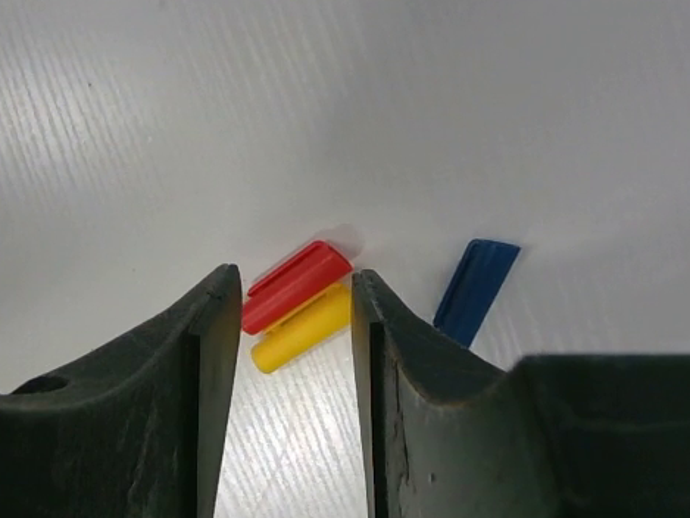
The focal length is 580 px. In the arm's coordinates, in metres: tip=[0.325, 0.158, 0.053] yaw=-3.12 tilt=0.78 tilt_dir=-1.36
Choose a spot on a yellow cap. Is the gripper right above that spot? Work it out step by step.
Yellow cap: pixel (300, 328)
Spot straight below the gripper: (331, 247)
Gap right in the picture ≈ -0.010 m
Gap up in the picture ≈ -0.027 m
Picture right, in the arm's axes = (cos(yaw), sin(yaw)) = (cos(-3.12), sin(-3.12)) = (-1.000, -0.022)
Picture up, in the arm's axes = (-sin(yaw), cos(yaw)) = (0.022, -1.000)
Move = gap right * picture right + gap up * picture up = -0.010 * (-1.000, -0.022) + (-0.027) * (0.022, -1.000) = (0.009, 0.027) m
Goal = tip + move = (0.325, 0.158) + (0.009, 0.027) = (0.334, 0.185) m
Distance to move = sqrt(0.009^2 + 0.027^2) = 0.028 m
Lined up (within 0.02 m)? 0.028 >= 0.02, so no
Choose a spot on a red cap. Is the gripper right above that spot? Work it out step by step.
Red cap: pixel (297, 284)
Spot straight below the gripper: (331, 247)
Gap right in the picture ≈ -0.010 m
Gap up in the picture ≈ -0.012 m
Picture right, in the arm's axes = (cos(yaw), sin(yaw)) = (cos(-3.12), sin(-3.12)) = (-1.000, -0.022)
Picture up, in the arm's axes = (-sin(yaw), cos(yaw)) = (0.022, -1.000)
Move = gap right * picture right + gap up * picture up = -0.010 * (-1.000, -0.022) + (-0.012) * (0.022, -1.000) = (0.010, 0.012) m
Goal = tip + move = (0.325, 0.158) + (0.010, 0.012) = (0.335, 0.170) m
Distance to move = sqrt(0.010^2 + 0.012^2) = 0.016 m
Lined up (within 0.02 m)? 0.016 < 0.02, so yes
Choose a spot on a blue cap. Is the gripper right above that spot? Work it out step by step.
Blue cap: pixel (477, 290)
Spot straight below the gripper: (331, 247)
Gap right in the picture ≈ 0.046 m
Gap up in the picture ≈ -0.012 m
Picture right, in the arm's axes = (cos(yaw), sin(yaw)) = (cos(-3.12), sin(-3.12)) = (-1.000, -0.022)
Picture up, in the arm's axes = (-sin(yaw), cos(yaw)) = (0.022, -1.000)
Move = gap right * picture right + gap up * picture up = 0.046 * (-1.000, -0.022) + (-0.012) * (0.022, -1.000) = (-0.046, 0.011) m
Goal = tip + move = (0.325, 0.158) + (-0.046, 0.011) = (0.279, 0.169) m
Distance to move = sqrt((-0.046)^2 + 0.011^2) = 0.047 m
Lined up (within 0.02 m)? 0.047 >= 0.02, so no
